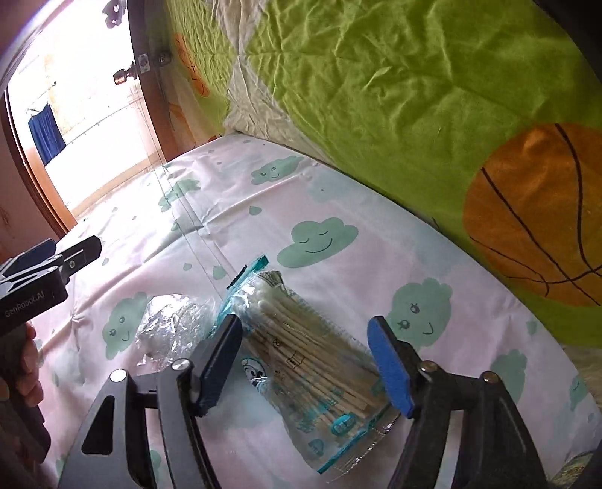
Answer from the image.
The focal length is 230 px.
Q: If I'm looking through this camera, how far away is the spot at pixel (479, 177)?
A. 101 millimetres B. 51 millimetres
A: A.
Q: What's the as-the-crow-flies distance from the cloud-print sheet at (338, 195) to the spot at pixel (259, 324)?
A. 42 millimetres B. 153 millimetres C. 64 millimetres D. 99 millimetres
A: B.
Q: Distance between the spot at pixel (479, 177) and the spot at pixel (278, 107) please
A. 1303 millimetres B. 374 millimetres C. 699 millimetres D. 201 millimetres
A: D.
Q: So how far is the spot at pixel (434, 94) from the spot at pixel (175, 250)?
A. 225 millimetres B. 341 millimetres
A: A.
